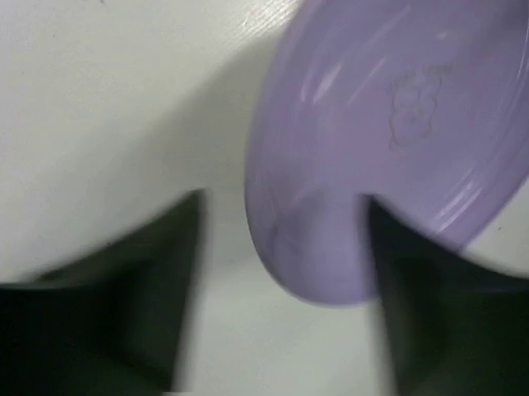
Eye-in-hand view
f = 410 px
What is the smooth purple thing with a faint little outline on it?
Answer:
A plate or shallow dish
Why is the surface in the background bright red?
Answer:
The background surface isn't red; it is a pale off-white.
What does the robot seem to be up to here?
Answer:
It seems to be picking up or putting down a purple dish.
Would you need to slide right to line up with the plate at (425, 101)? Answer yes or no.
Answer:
Yes.
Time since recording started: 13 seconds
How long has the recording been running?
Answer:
13 seconds
